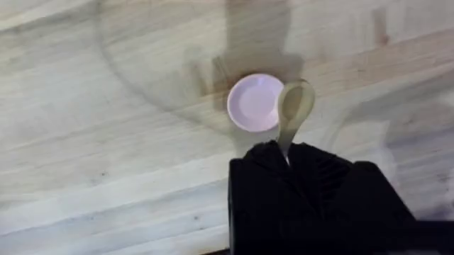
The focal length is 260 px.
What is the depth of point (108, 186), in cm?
38.9
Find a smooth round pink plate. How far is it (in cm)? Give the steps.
Location: (256, 91)
Endpoints: (249, 131), (258, 74)
Apparent size = √((258 − 249)² + (131 − 74)²) = 58 px
Real size ≈ 7.7 cm
Distance from the camera = focal length × real size ÷ apparent size = 260 × 7.7 ÷ 58 = 34.5 cm
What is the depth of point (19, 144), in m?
0.351
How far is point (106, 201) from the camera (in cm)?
40.1
